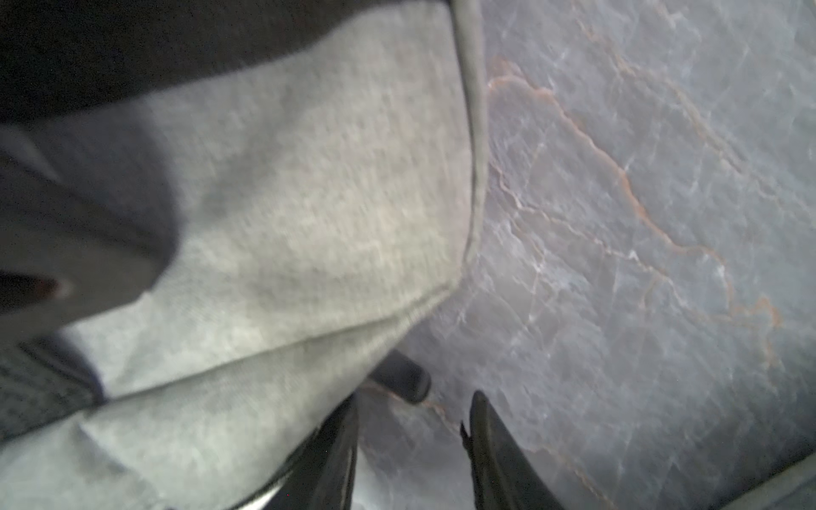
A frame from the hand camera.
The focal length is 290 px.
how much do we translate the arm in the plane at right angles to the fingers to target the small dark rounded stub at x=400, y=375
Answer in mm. 3 millimeters left / 8 millimeters up.
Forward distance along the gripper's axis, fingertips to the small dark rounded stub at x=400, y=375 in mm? 9 millimeters.
